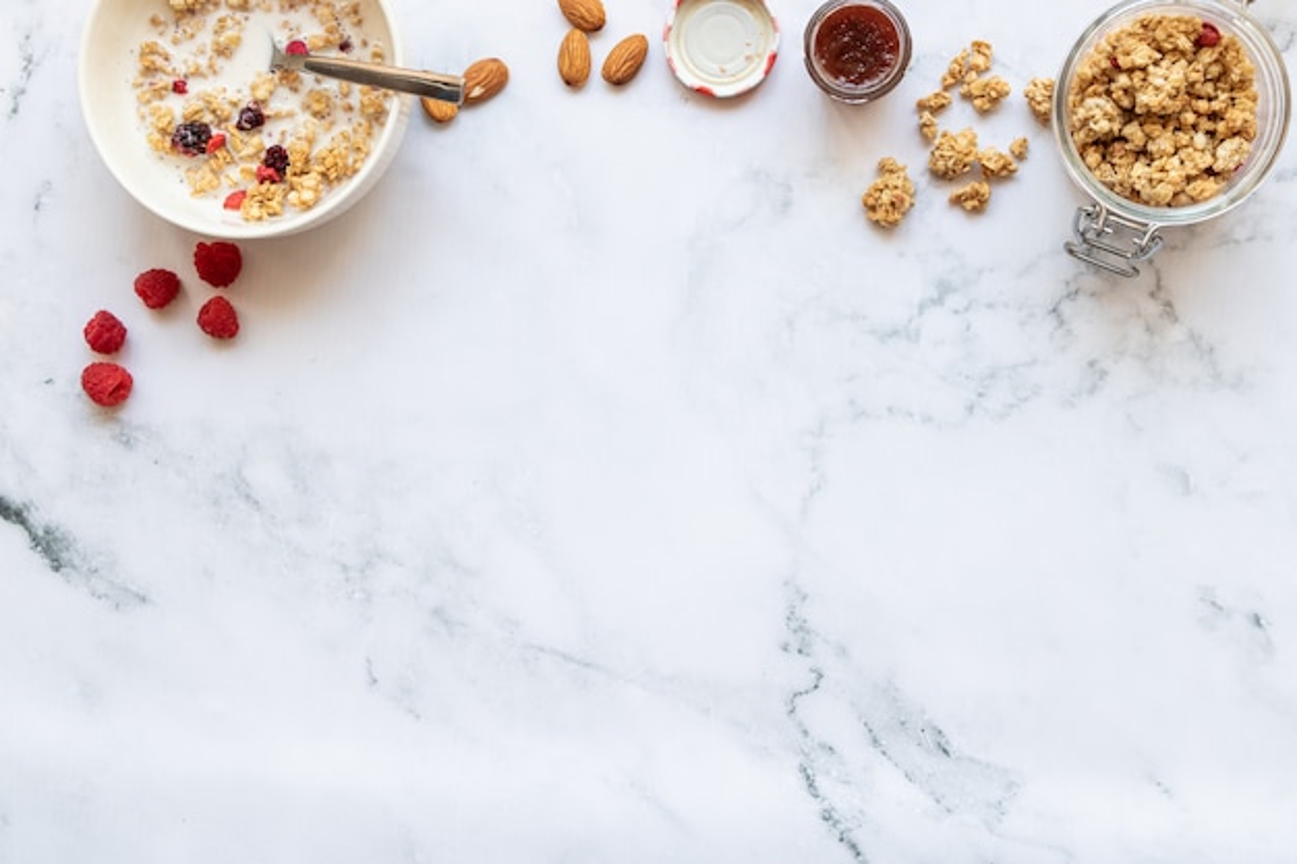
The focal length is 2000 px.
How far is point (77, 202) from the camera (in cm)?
96.6
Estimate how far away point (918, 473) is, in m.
0.956
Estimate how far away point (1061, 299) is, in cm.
94.6
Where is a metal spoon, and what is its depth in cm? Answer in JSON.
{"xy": [373, 75], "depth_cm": 88.8}
